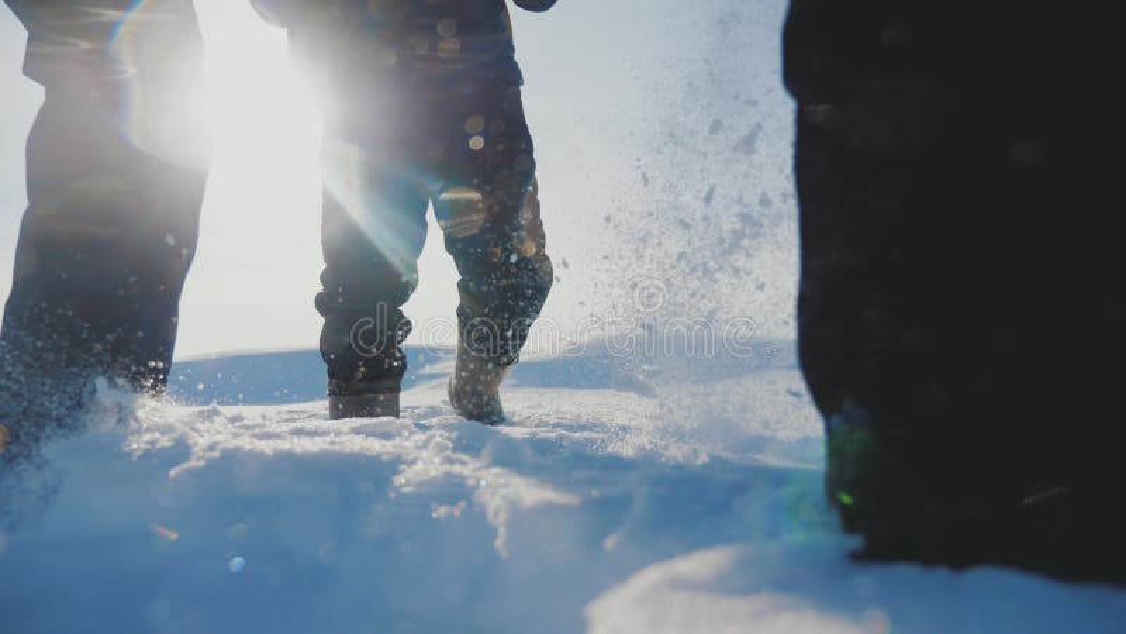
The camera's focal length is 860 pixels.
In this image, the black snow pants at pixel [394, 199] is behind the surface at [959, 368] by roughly 979mm.
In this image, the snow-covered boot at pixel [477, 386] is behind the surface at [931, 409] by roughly 1090mm.
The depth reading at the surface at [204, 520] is 955mm.
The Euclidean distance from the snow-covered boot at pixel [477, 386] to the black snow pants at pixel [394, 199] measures 465mm.
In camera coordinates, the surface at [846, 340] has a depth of 941mm.
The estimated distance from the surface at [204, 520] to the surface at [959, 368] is 829mm.
